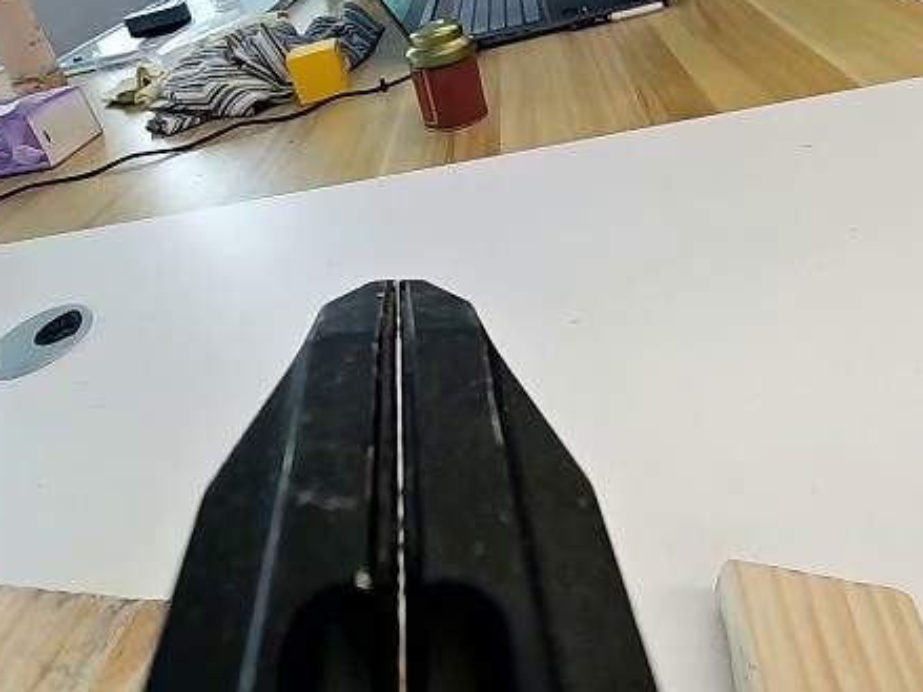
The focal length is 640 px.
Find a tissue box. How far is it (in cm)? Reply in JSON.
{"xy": [34, 131], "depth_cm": 66.5}
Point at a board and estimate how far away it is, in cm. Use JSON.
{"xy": [839, 680], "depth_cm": 12.9}
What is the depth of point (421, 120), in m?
0.54
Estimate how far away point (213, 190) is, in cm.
53.8
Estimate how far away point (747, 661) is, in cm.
13.6
